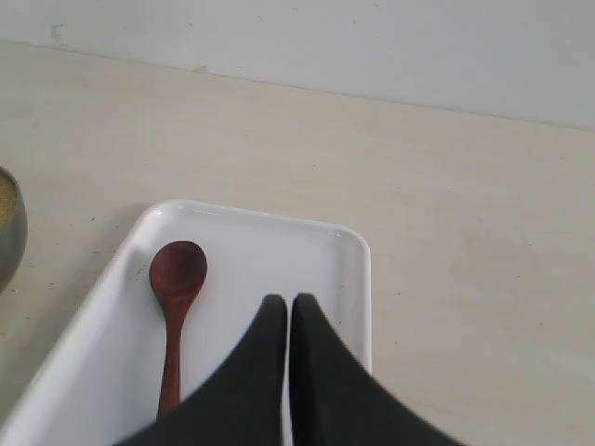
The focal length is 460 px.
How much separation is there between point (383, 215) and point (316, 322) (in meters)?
0.355

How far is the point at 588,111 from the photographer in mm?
651

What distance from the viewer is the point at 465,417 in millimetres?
287

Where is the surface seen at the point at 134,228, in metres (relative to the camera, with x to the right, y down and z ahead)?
(-0.134, 0.020, 0.380)

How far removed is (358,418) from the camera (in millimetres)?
65

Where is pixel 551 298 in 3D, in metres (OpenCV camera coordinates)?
(0.208, 0.077, 0.377)

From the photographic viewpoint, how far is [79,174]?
0.449 m

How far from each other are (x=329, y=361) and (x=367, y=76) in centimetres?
61.8

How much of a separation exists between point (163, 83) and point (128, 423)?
0.482 m

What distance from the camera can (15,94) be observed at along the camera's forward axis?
56.5 centimetres

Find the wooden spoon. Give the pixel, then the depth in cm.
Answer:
(174, 307), 31.8 cm

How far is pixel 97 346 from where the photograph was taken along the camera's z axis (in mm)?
300

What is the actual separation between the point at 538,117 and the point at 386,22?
263 millimetres

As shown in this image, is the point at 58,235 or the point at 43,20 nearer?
the point at 58,235

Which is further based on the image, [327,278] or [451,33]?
[451,33]

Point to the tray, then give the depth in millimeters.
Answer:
[316, 255], 388 millimeters

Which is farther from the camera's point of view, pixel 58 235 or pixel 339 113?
pixel 339 113

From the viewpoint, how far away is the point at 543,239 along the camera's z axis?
43.9 centimetres

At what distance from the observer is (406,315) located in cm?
34.7
